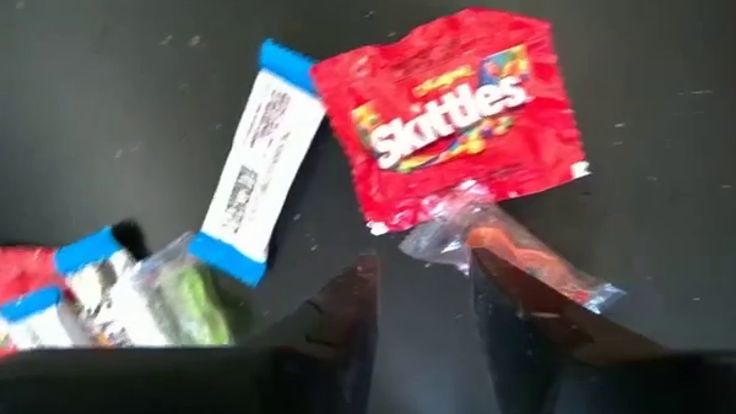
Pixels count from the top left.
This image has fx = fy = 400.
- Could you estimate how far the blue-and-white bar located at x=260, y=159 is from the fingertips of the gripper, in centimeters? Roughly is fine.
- The distance separating the blue-and-white bar located at x=260, y=159 from the fingertips is 8 cm.
